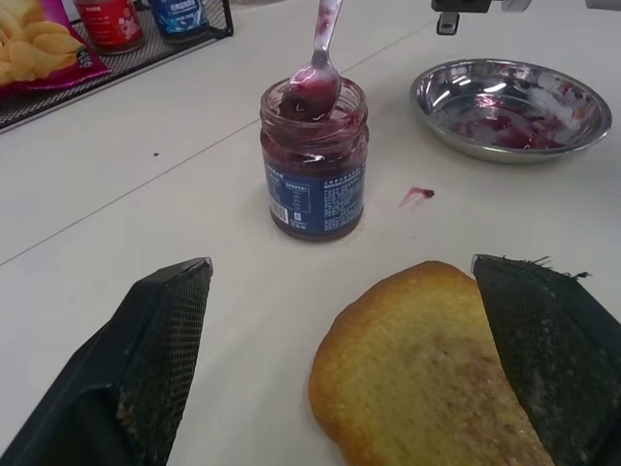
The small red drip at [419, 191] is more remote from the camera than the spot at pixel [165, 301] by 186 millimeters.
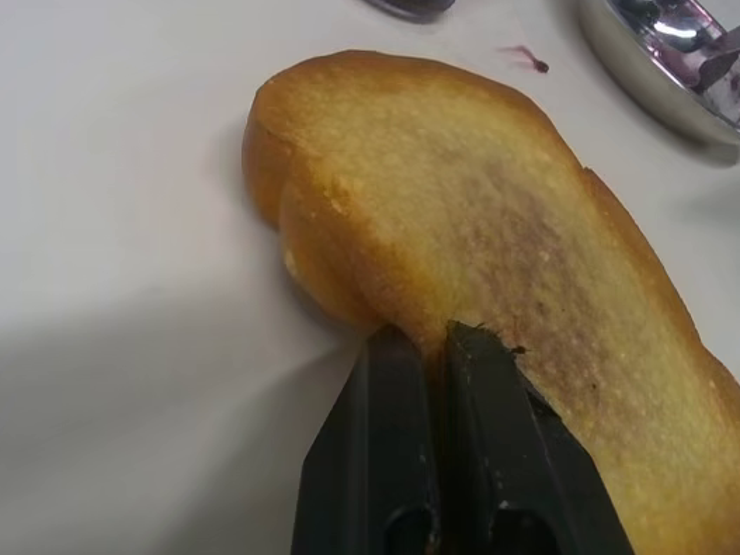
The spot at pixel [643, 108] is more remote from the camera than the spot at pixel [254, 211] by 154 millimeters.
